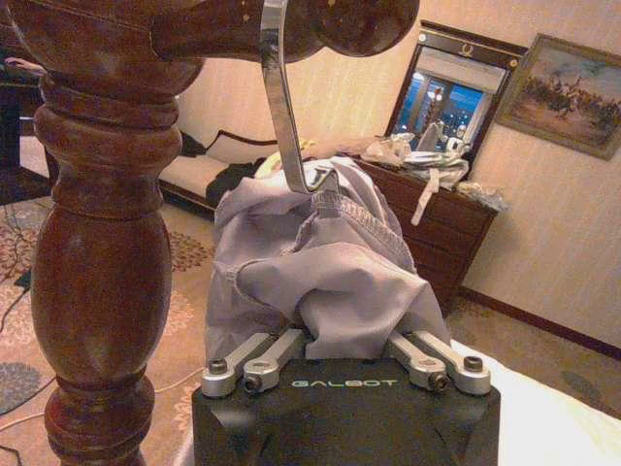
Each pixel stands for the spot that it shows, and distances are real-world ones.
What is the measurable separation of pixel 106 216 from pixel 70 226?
0.021m

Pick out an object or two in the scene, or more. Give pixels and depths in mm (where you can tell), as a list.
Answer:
- clothes hanger (282,108)
- dark turned wooden post (98,244): 219 mm

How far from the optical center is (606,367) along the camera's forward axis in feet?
9.658

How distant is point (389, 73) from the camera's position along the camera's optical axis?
2.976 meters

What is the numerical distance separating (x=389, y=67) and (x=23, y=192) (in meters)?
2.836

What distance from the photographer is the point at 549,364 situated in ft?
9.033

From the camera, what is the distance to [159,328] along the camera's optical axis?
273 mm

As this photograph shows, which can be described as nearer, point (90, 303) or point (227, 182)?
point (90, 303)

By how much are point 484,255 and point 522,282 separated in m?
0.388

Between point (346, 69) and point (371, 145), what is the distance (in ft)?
2.499

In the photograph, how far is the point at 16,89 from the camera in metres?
2.332

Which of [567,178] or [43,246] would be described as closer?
[43,246]

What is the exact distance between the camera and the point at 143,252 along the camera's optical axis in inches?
9.29

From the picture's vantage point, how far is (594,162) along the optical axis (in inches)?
108.53

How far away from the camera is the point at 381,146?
2760 mm

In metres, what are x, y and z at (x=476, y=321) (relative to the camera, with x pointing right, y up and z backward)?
(1.311, -0.667, -3.032)

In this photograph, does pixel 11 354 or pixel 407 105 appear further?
pixel 407 105

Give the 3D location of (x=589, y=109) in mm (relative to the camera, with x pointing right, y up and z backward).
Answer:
(1945, 905, -2659)
